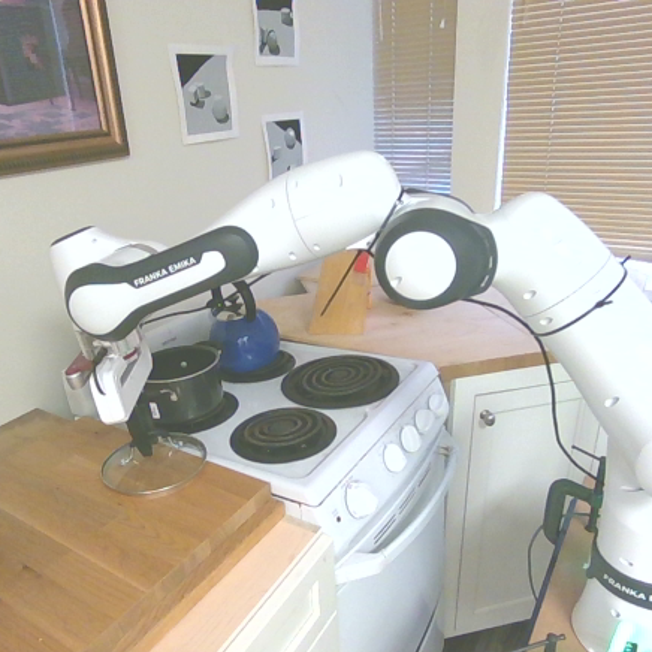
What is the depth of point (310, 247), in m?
0.671
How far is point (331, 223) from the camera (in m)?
0.647
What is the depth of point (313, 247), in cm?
67.1
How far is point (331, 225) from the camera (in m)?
0.648
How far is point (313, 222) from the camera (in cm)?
65.0
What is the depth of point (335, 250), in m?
0.678
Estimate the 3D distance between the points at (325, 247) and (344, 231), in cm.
3.1
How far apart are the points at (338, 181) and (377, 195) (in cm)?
4.4
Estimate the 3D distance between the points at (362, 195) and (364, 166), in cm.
3.1
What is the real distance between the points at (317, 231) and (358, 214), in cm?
4.8
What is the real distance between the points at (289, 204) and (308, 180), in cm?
3.3
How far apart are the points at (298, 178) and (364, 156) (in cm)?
7.5
